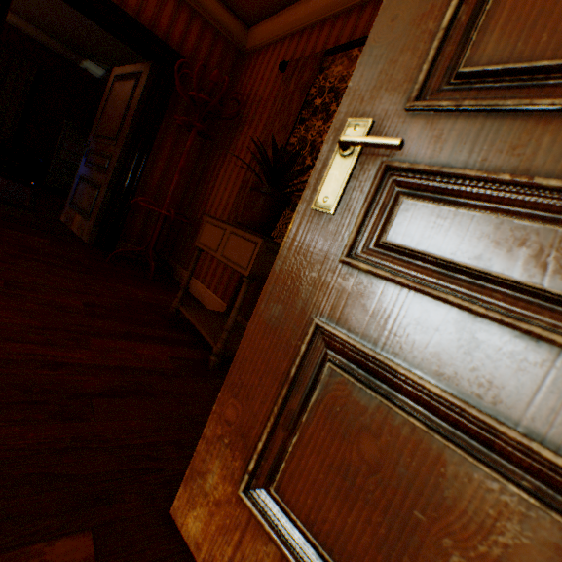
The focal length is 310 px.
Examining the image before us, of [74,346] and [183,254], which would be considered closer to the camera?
[74,346]

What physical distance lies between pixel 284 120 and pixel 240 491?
2.79 meters

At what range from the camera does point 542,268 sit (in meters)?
0.48

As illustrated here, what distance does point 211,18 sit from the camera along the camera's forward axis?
144 inches

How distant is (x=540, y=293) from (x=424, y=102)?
0.44 metres

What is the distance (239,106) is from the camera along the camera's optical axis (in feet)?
12.0

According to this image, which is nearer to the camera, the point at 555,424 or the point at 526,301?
the point at 555,424

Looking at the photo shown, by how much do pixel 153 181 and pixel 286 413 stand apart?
152 inches

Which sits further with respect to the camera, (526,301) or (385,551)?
(385,551)

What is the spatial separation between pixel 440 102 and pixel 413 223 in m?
0.25

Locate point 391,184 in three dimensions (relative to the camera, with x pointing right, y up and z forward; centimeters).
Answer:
(24, 21, 68)

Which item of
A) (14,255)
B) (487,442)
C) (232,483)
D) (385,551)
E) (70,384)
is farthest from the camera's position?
(14,255)

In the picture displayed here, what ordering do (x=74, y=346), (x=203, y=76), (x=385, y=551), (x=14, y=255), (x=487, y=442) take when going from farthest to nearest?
(x=203, y=76), (x=14, y=255), (x=74, y=346), (x=385, y=551), (x=487, y=442)

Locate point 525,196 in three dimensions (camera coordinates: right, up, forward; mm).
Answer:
(413, 143, 519)

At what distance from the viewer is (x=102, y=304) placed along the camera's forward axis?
2204 mm

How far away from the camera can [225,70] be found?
13.0 ft

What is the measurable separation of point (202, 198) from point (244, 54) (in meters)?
1.94

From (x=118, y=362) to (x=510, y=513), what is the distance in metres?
1.61

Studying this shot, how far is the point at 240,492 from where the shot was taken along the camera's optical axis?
758 millimetres

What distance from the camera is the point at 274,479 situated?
73cm

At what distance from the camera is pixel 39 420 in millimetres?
1050

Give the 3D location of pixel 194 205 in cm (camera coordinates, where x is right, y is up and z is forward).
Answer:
(-113, 99, 410)

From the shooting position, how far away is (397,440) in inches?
22.1
